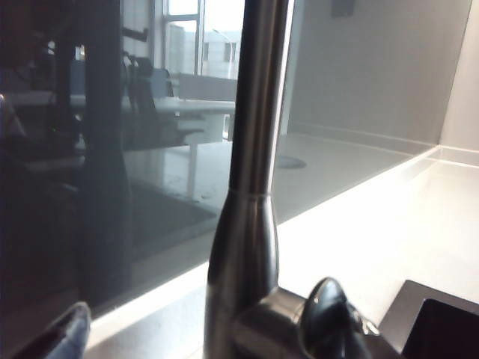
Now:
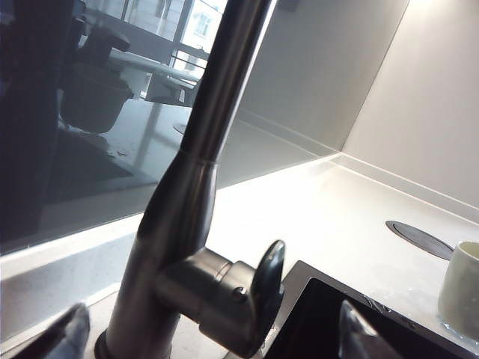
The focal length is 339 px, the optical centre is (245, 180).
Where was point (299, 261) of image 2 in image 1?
[406, 281]
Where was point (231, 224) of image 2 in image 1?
[322, 249]
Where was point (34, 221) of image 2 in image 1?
[119, 282]
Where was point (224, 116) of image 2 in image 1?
[266, 144]
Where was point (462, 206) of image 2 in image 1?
out of view
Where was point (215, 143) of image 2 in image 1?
[263, 174]
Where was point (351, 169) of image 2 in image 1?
[456, 161]
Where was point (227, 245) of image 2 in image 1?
[320, 274]
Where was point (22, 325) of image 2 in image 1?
out of view
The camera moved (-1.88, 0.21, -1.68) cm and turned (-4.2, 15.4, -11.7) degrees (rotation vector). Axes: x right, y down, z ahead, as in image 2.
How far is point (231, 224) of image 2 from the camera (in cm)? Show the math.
Match in image 1: (322, 249)
Lens distortion: small
Without the rotation = (322, 249) rotated by (4.2, -15.4, 11.7) degrees = (217, 227)
Disparity in x = 217 - 231 = -14 px
Pixels from centre = 217 - 245 = -28 px
Depth = (focal length * move right - pixels from centre * move ahead) / disparity = (339 * (-1.88) - (-28) * (-1.68)) / (-14) = (-637.32 - 47.04) / (-14) = -684.36 / (-14) = 48.9 cm
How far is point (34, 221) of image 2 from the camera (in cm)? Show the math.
Match in image 1: (119, 282)
Lens distortion: small
Without the rotation = (119, 282) rotated by (4.2, -15.4, 11.7) degrees = (-15, 228)
Disparity in x = -15 - 34 = -49 px
Pixels from centre = -15 - 245 = -260 px
Depth = (focal length * move right - pixels from centre * move ahead) / disparity = (339 * (-1.88) - (-260) * (-1.68)) / (-49) = (-637.32 - 436.8) / (-49) = -1074.12 / (-49) = 21.9 cm
